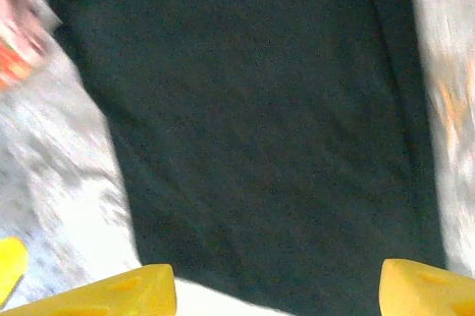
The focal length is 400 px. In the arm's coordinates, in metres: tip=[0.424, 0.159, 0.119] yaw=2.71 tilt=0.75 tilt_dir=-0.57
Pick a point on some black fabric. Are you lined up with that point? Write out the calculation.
Black fabric: pixel (236, 33)
Where the gripper would land if lowered vertically: (443, 150)
Error right in the picture: about -0.106 m
Error up in the picture: about 0.043 m
Picture right, in the arm's axes = (cos(yaw), sin(yaw)) = (cos(2.71), sin(2.71)) = (-0.908, 0.418)
Picture up, in the arm's axes = (-sin(yaw), cos(yaw)) = (-0.418, -0.908)
Move = error right * picture right + error up * picture up = -0.106 * (-0.908, 0.418) + 0.043 * (-0.418, -0.908) = (0.078, -0.083) m
New position = tip + move = (0.424, 0.159) + (0.078, -0.083) = (0.502, 0.076) m
Distance to move = sqrt(0.078^2 + (-0.083)^2) = 0.114 m
Lined up (within 0.02 m)? 0.114 >= 0.02, so no
